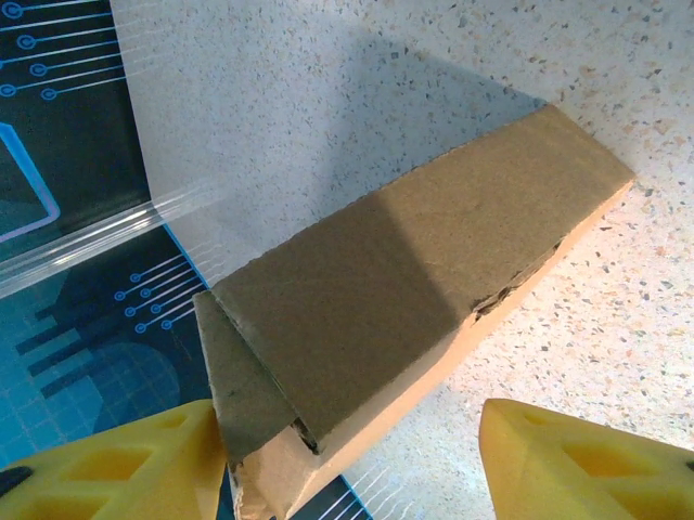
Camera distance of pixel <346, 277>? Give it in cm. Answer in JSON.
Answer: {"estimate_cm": 9.8}
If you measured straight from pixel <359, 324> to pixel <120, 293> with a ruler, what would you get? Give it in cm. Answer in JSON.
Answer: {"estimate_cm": 80.0}
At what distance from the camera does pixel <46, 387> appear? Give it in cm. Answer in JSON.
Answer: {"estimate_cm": 67.7}
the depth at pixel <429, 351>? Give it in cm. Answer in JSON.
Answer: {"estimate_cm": 9.2}
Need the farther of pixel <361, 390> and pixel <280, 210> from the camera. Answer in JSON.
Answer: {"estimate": "pixel <280, 210>"}
